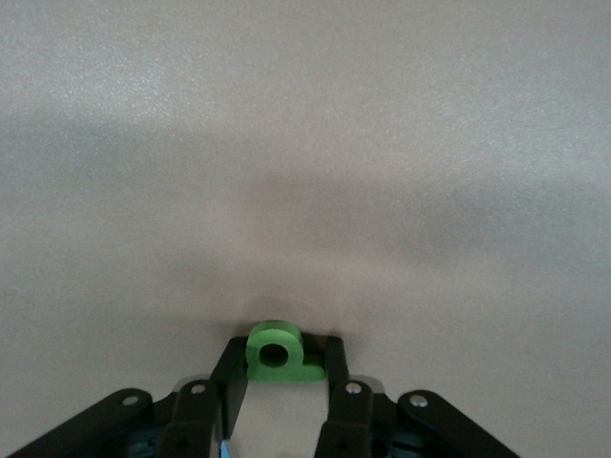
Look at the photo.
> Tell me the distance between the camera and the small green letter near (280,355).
approx. 15.3 cm
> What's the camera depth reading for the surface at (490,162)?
approx. 13.9 cm
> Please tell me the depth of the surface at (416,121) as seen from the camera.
approx. 13.6 cm
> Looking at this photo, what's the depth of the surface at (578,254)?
approx. 14.6 cm
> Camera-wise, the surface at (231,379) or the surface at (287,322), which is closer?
the surface at (231,379)
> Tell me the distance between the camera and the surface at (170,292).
approx. 15.0 cm
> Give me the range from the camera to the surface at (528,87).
approx. 13.3 cm
